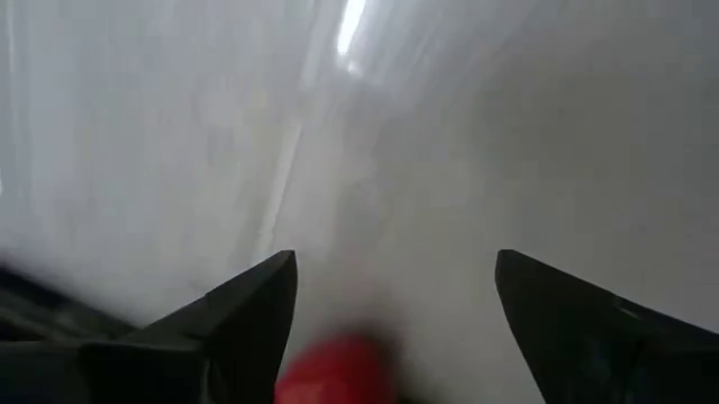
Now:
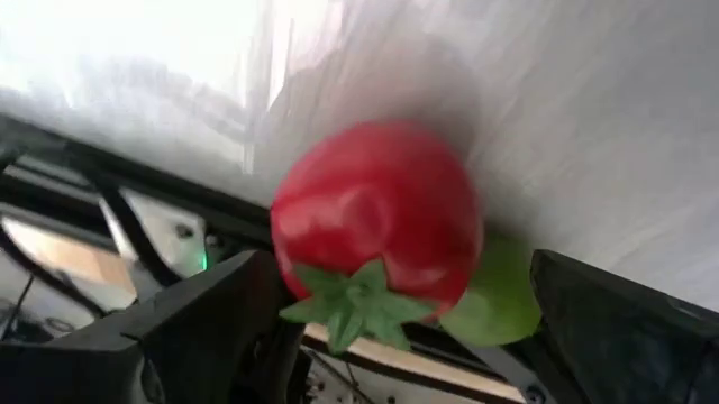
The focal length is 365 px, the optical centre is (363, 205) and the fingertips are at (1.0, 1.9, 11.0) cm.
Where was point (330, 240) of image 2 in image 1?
out of view
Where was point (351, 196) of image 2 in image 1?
[321, 384]
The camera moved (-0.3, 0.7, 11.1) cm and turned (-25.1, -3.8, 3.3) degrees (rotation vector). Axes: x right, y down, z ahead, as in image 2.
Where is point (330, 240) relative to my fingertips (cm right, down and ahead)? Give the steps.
Same point in image 1: out of view, so can't triangulate
Depth ≈ 9.3 cm
Right of the camera = (x − centre x) × depth ÷ focal length = (330 − 363) × 9.3 ÷ 365 = -0.8 cm
Down from the camera = (y − centre y) × depth ÷ focal length = (240 − 205) × 9.3 ÷ 365 = 0.9 cm
Offset = (right, down, depth) − fingertips = (-0.8, 0.9, 9.3) − (1.0, 1.9, 11.0) = (-1.8, -1.0, -1.7) cm
Between the fingers? maybe
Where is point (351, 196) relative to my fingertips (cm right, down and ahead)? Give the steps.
Same point in image 1: (321, 384)
Lens distortion: small, but the parallax is too slight for a reliable depth
Depth ≈ 9.2 cm
Right of the camera = (x − centre x) × depth ÷ focal length = (351 − 363) × 9.2 ÷ 365 = -0.3 cm
Down from the camera = (y − centre y) × depth ÷ focal length = (196 − 205) × 9.2 ÷ 365 = -0.2 cm
Offset = (right, down, depth) − fingertips = (-0.3, -0.2, 9.2) − (1.0, 1.9, 11.0) = (-1.3, -2.1, -1.8) cm
Between the fingers? no
